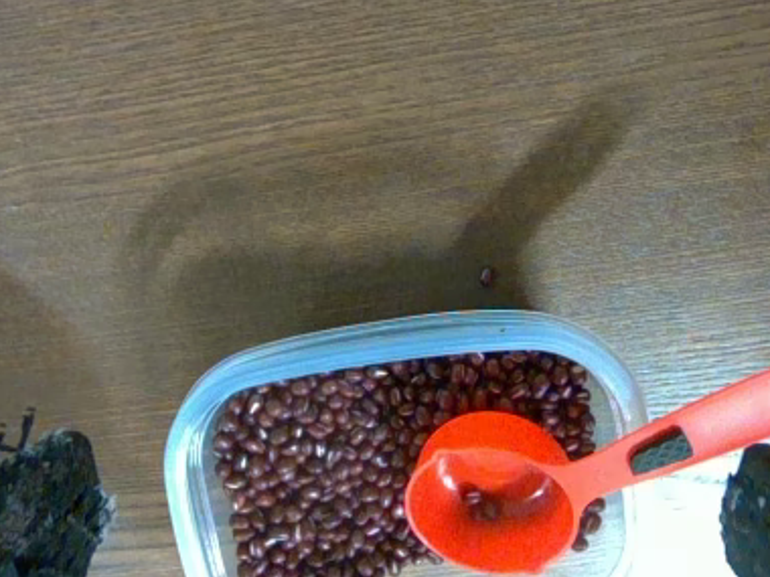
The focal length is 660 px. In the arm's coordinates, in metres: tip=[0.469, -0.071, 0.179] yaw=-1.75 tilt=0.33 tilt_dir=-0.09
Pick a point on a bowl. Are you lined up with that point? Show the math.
Bowl: pixel (438, 335)
Spot straight below the gripper: (437, 269)
Offset right in the image ≈ 0.001 m
Offset up in the image ≈ -0.010 m
Image right, in the arm's axes = (cos(yaw), sin(yaw)) = (cos(-1.75), sin(-1.75)) = (-0.178, -0.984)
Image up, in the arm's axes = (-sin(yaw), cos(yaw)) = (0.984, -0.178)
Move = offset right · image right + offset up · image up = 0.001 · (-0.178, -0.984) + (-0.010) · (0.984, -0.178) = (-0.010, 0.001) m
Target = tip + move = (0.469, -0.071) + (-0.010, 0.001) = (0.459, -0.070) m
Distance to move = √((-0.010)² + 0.001²) = 0.010 m
Lined up (within 0.02 m)? 0.010 < 0.02, so yes
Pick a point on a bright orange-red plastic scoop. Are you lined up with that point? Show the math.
Bright orange-red plastic scoop: pixel (489, 454)
Spot straight below the gripper: (437, 269)
Offset right in the image ≈ 0.019 m
Offset up in the image ≈ -0.061 m
Image right, in the arm's axes = (cos(yaw), sin(yaw)) = (cos(-1.75), sin(-1.75)) = (-0.178, -0.984)
Image up, in the arm's axes = (-sin(yaw), cos(yaw)) = (0.984, -0.178)
Move = offset right · image right + offset up · image up = 0.019 · (-0.178, -0.984) + (-0.061) · (0.984, -0.178) = (-0.063, -0.008) m
Target = tip + move = (0.469, -0.071) + (-0.063, -0.008) = (0.406, -0.079) m
Distance to move = √((-0.063)² + (-0.008)²) = 0.064 m
Lined up (within 0.02 m)? 0.064 ≥ 0.02, so no
